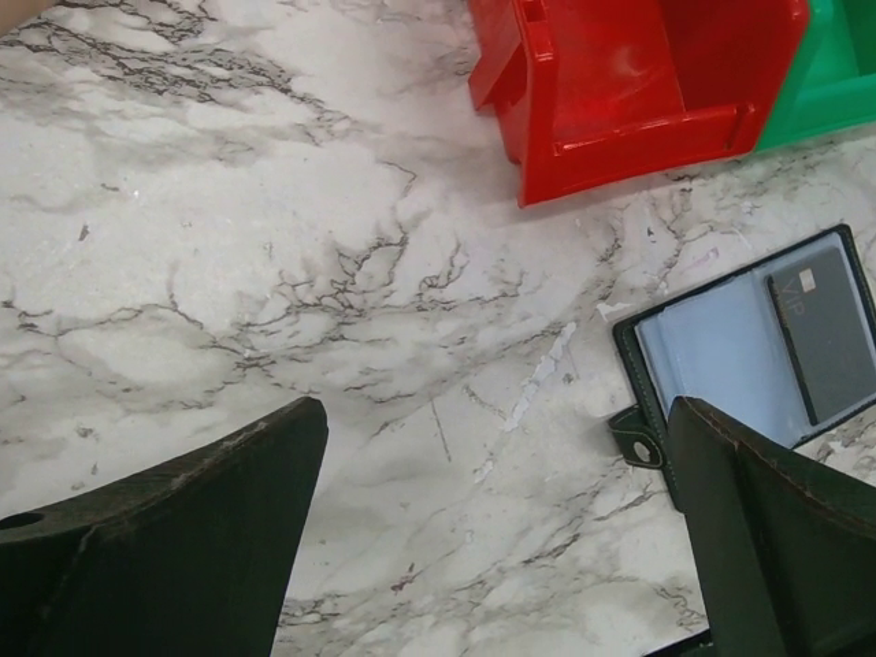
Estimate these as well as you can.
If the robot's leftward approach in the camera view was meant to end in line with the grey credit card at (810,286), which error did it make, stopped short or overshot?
overshot
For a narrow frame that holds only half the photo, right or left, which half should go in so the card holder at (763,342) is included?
right
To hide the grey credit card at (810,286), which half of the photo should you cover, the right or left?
right
